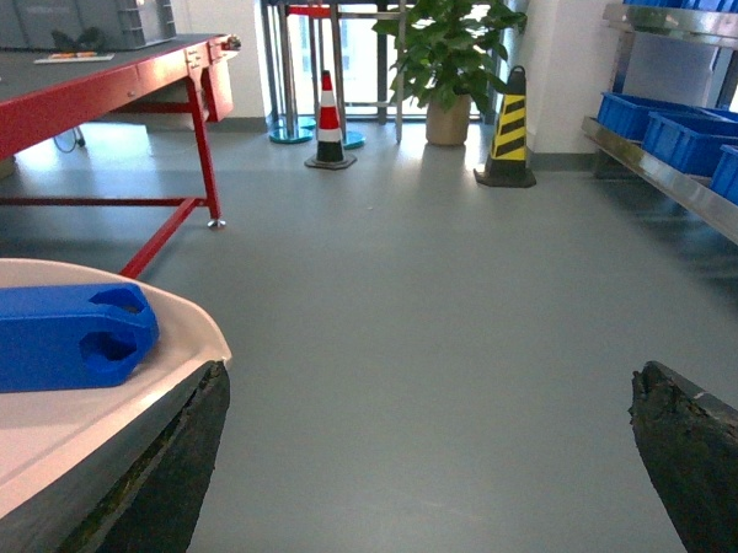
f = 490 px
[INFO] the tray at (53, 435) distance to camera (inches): 9.2
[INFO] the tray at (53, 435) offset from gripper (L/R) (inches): 6.6 to the left
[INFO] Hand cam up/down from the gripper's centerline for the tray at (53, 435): down
